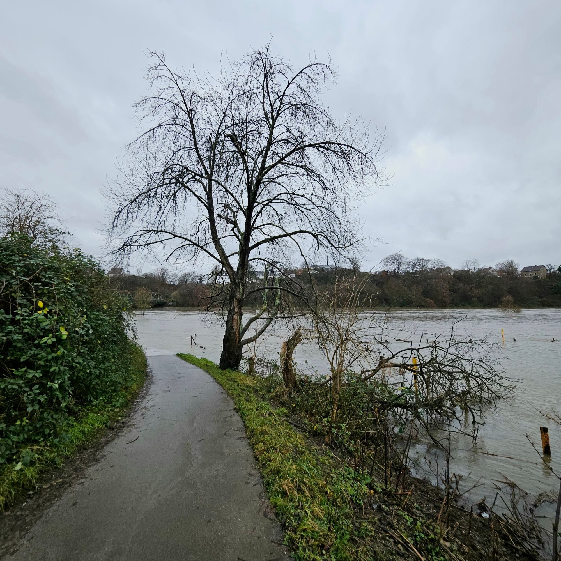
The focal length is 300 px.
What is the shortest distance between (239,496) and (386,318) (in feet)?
15.7

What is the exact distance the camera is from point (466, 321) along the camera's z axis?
132ft

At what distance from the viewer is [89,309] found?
5973 mm

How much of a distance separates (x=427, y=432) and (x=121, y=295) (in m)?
9.93

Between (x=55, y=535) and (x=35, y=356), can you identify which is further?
(x=35, y=356)

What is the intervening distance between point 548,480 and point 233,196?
31.1ft

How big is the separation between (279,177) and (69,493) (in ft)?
26.0

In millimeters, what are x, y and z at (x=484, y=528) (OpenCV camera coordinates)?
(2583, 3136, 3795)

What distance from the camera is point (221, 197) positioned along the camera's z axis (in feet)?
30.2

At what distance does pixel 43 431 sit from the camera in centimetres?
358

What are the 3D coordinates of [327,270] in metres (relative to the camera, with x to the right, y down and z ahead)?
(1.29, -0.26, 8.21)

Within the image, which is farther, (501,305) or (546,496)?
(501,305)

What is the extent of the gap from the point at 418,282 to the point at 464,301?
766 inches

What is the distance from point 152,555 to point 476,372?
7.84 metres

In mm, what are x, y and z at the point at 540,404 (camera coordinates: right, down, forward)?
(8425, 4001, 9711)

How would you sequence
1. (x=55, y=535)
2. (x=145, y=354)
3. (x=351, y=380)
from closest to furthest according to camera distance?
(x=55, y=535) < (x=351, y=380) < (x=145, y=354)

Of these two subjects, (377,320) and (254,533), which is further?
(377,320)

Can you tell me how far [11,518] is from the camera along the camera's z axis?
2592mm

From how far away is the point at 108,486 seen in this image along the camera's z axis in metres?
3.13

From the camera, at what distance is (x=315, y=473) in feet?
11.3

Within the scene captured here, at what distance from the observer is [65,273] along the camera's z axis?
5133 mm

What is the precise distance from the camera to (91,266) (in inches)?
271

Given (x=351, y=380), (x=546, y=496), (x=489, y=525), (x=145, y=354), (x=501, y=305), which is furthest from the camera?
(x=501, y=305)
